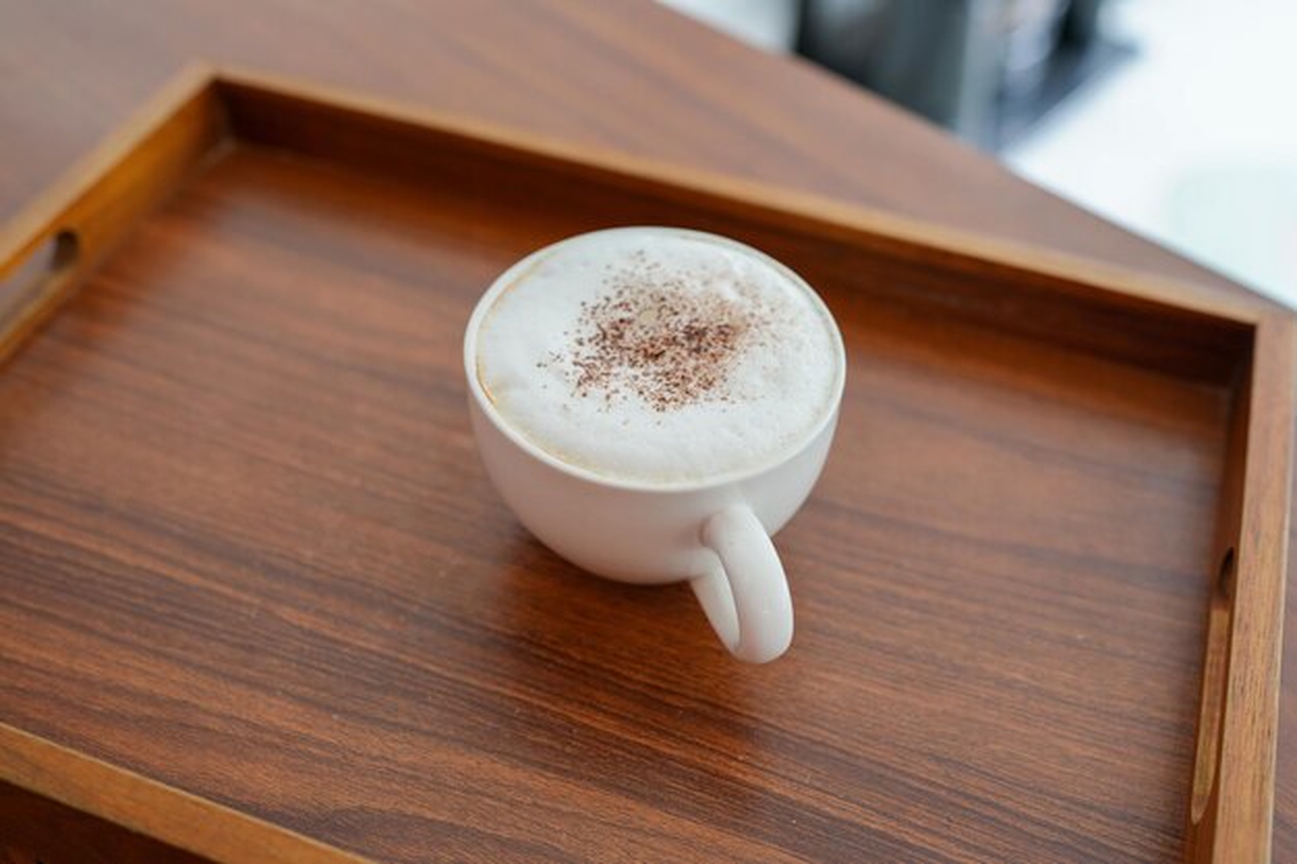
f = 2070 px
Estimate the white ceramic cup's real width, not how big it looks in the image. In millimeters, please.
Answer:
95
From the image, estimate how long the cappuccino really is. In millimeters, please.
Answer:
98
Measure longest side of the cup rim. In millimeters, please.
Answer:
100
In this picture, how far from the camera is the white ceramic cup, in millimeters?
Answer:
532
